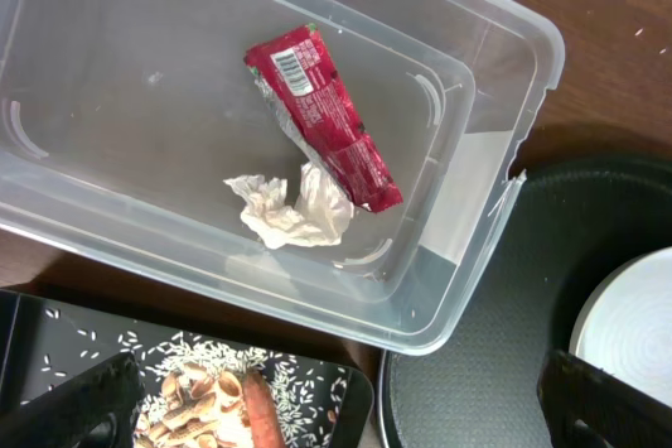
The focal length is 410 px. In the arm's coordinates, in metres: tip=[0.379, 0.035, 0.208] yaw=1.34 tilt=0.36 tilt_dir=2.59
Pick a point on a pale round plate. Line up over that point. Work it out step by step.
Pale round plate: at (661, 326)
Going straight down, the gripper lands at: (310, 246)
Gap right in the picture ≈ 0.307 m
Gap up in the picture ≈ -0.078 m
Picture right, in the arm's axes = (cos(yaw), sin(yaw)) = (cos(1.34), sin(1.34)) = (0.229, 0.973)
Picture up, in the arm's axes = (-sin(yaw), cos(yaw)) = (-0.973, 0.229)
Move = gap right * picture right + gap up * picture up = 0.307 * (0.229, 0.973) + (-0.078) * (-0.973, 0.229) = (0.146, 0.281) m
Goal = tip + move = (0.379, 0.035) + (0.146, 0.281) = (0.525, 0.316) m
Distance to move = sqrt(0.146^2 + 0.281^2) = 0.317 m
Lined up already (within 0.02 m)? 0.317 >= 0.02, so no
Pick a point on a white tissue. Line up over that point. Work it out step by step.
White tissue: at (308, 226)
Going straight down, the gripper lands at: (310, 246)
Gap right in the picture ≈ -0.002 m
Gap up in the picture ≈ 0.013 m
Picture right, in the arm's axes = (cos(yaw), sin(yaw)) = (cos(1.34), sin(1.34)) = (0.229, 0.973)
Picture up, in the arm's axes = (-sin(yaw), cos(yaw)) = (-0.973, 0.229)
Move = gap right * picture right + gap up * picture up = -0.002 * (0.229, 0.973) + 0.013 * (-0.973, 0.229) = (-0.013, 0.001) m
Goal = tip + move = (0.379, 0.035) + (-0.013, 0.001) = (0.366, 0.036) m
Distance to move = sqrt((-0.013)^2 + 0.001^2) = 0.013 m
Lined up already (within 0.02 m)? 0.013 < 0.02, so yes
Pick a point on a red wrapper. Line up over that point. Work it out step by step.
Red wrapper: at (290, 63)
Going straight down, the gripper lands at: (310, 246)
Gap right in the picture ≈ -0.014 m
Gap up in the picture ≈ 0.120 m
Picture right, in the arm's axes = (cos(yaw), sin(yaw)) = (cos(1.34), sin(1.34)) = (0.229, 0.973)
Picture up, in the arm's axes = (-sin(yaw), cos(yaw)) = (-0.973, 0.229)
Move = gap right * picture right + gap up * picture up = -0.014 * (0.229, 0.973) + 0.120 * (-0.973, 0.229) = (-0.120, 0.014) m
Goal = tip + move = (0.379, 0.035) + (-0.120, 0.014) = (0.259, 0.049) m
Distance to move = sqrt((-0.120)^2 + 0.014^2) = 0.121 m
Lined up already (within 0.02 m)? 0.121 >= 0.02, so no
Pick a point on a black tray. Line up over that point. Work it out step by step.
Black tray: at (17, 327)
Going straight down, the gripper lands at: (310, 246)
Gap right in the picture ≈ -0.208 m
Gap up in the picture ≈ -0.063 m
Picture right, in the arm's axes = (cos(yaw), sin(yaw)) = (cos(1.34), sin(1.34)) = (0.229, 0.973)
Picture up, in the arm's axes = (-sin(yaw), cos(yaw)) = (-0.973, 0.229)
Move = gap right * picture right + gap up * picture up = -0.208 * (0.229, 0.973) + (-0.063) * (-0.973, 0.229) = (0.014, -0.217) m
Goal = tip + move = (0.379, 0.035) + (0.014, -0.217) = (0.393, -0.182) m
Distance to move = sqrt(0.014^2 + (-0.217)^2) = 0.217 m
Lined up already (within 0.02 m)? 0.217 >= 0.02, so no
